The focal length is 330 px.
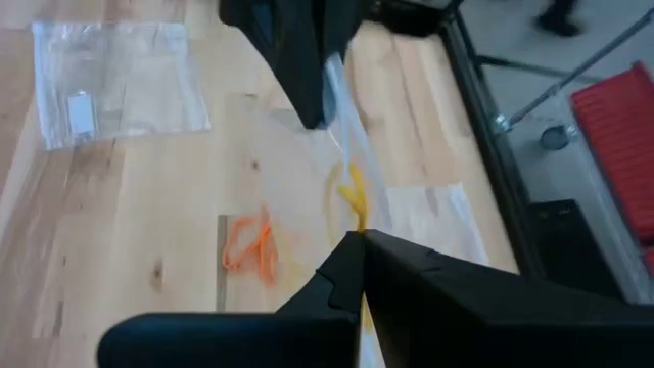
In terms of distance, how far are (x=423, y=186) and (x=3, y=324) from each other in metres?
0.42

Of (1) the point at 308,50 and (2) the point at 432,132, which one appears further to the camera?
(2) the point at 432,132

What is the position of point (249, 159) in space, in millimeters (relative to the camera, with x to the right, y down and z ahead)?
(-88, -30, 367)

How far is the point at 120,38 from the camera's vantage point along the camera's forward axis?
1.255 ft

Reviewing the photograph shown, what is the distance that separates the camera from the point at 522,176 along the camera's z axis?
1.53 metres

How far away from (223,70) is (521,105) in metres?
1.80

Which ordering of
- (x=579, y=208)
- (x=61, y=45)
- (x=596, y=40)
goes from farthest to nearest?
(x=596, y=40)
(x=579, y=208)
(x=61, y=45)

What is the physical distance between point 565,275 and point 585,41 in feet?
8.01

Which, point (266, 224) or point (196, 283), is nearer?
point (196, 283)

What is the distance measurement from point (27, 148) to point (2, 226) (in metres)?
0.07

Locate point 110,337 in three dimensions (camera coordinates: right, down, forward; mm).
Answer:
(-24, 17, 37)

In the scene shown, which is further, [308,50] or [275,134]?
[275,134]

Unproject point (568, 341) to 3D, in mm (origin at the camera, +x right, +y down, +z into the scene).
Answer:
(29, 19, 40)

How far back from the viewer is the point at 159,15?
0.41 metres

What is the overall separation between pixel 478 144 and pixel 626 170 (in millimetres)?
904

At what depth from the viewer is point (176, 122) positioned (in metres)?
0.36

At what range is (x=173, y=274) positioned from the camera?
29.8cm

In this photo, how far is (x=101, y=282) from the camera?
27.9 cm

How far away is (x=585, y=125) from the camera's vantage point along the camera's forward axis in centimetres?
114.2

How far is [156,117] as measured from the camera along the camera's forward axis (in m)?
0.35

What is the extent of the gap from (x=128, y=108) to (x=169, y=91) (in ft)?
0.15

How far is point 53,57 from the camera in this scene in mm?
349

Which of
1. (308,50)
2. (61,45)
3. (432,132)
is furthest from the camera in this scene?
(432,132)
